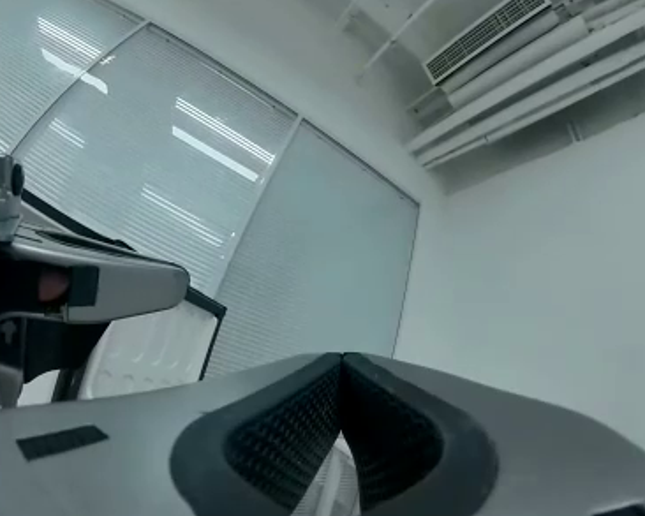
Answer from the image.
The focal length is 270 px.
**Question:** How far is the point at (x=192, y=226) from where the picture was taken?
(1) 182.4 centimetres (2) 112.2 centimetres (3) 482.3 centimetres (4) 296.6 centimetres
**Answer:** 2

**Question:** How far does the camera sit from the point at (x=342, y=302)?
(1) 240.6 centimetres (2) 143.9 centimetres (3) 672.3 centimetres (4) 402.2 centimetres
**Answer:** 2

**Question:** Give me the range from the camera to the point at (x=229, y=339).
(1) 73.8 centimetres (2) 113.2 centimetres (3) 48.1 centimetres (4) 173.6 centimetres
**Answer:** 2

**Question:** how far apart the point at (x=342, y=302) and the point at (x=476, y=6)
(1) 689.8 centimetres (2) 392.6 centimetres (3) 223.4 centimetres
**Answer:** 3

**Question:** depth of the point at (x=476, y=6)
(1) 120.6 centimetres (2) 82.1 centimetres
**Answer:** 1

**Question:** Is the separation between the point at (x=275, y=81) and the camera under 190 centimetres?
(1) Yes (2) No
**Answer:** 1

